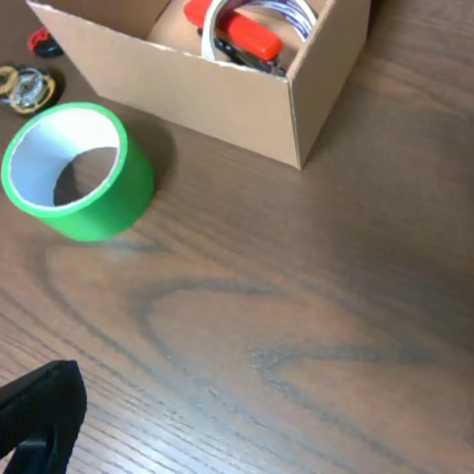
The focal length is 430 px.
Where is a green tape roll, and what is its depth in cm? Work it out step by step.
Pixel: (75, 127)
Edge pixels: (34, 118), (118, 232)
Size in pixels = sqrt((118 - 34)**2 + (232 - 118)**2) = 142 px
Actual size ~ 9.8 cm
Distance from the camera = focal length * actual size / size in pixels = 430 * 9.8 / 142 = 29.7 cm
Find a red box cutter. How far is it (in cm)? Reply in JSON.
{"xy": [249, 34], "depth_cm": 31.8}
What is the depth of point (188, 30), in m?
0.38
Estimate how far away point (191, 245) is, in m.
0.31
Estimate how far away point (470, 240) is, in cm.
29.2
